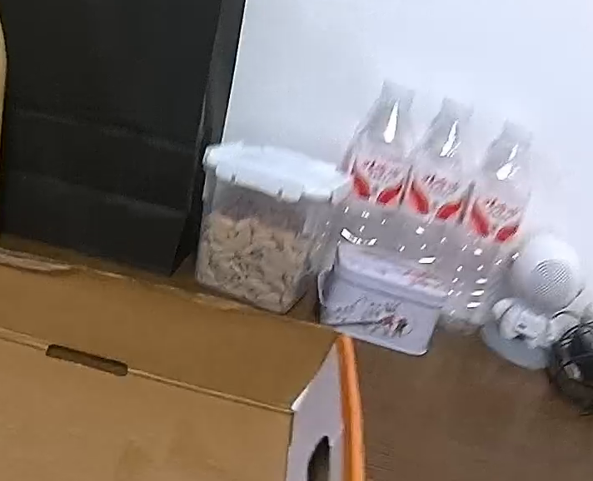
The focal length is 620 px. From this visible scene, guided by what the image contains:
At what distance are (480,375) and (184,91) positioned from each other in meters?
0.375

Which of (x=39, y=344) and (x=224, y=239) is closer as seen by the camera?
(x=39, y=344)

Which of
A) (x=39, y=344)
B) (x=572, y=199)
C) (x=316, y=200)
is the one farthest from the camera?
(x=572, y=199)

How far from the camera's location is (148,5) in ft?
1.693

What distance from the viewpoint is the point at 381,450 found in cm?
41.2

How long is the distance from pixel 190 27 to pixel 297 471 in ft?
1.229

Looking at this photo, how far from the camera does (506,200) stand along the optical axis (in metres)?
0.604

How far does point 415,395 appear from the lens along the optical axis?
496 millimetres

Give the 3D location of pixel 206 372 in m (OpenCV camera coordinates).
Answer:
(-0.060, 0.089, 0.409)

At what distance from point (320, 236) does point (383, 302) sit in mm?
81

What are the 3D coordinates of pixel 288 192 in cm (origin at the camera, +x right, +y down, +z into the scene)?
(-0.6, -4.0, 51.9)

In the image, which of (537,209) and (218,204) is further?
(537,209)

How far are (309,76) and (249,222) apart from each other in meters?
0.189

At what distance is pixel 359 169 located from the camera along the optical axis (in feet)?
2.000

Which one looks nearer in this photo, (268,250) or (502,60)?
(268,250)

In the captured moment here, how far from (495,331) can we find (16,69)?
56.1 cm

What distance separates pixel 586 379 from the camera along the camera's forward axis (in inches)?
23.99

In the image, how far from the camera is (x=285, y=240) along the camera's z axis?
0.543 metres

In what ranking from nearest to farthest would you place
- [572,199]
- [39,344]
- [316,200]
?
[39,344] → [316,200] → [572,199]

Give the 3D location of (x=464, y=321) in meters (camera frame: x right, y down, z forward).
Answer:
(0.181, 0.080, 0.643)

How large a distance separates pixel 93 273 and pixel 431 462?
26.8cm

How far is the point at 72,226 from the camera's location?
1.891 ft

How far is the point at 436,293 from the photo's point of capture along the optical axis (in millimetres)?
555
